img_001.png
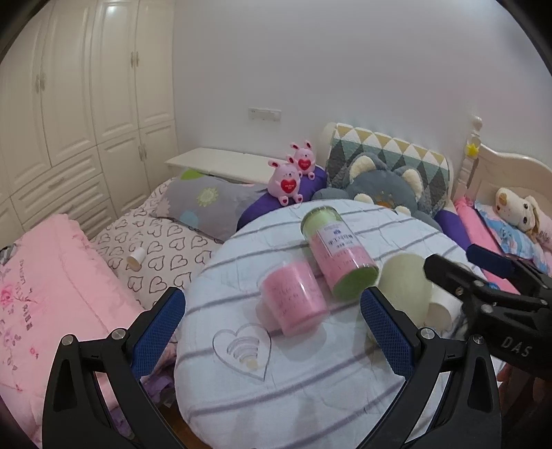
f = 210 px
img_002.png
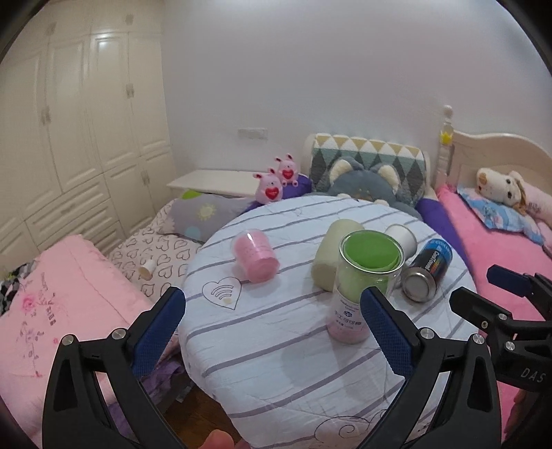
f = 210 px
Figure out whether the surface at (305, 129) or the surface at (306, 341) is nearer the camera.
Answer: the surface at (306, 341)
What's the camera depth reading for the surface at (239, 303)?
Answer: around 297 millimeters
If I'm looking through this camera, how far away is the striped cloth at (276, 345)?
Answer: around 236 millimeters
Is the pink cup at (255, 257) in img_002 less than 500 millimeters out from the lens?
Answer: yes
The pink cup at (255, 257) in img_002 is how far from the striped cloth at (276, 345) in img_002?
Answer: around 132 millimeters
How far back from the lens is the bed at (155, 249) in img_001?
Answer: around 912 millimeters
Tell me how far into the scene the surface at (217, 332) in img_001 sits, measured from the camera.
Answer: around 215 millimeters
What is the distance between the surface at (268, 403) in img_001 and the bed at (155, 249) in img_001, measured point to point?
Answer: around 941 millimeters
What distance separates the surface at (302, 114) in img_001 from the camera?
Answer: around 1159 millimeters
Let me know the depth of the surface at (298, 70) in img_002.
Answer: around 1073 millimeters
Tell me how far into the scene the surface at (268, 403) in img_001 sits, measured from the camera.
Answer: around 153 millimeters
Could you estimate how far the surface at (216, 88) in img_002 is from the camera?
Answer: around 1359 millimeters
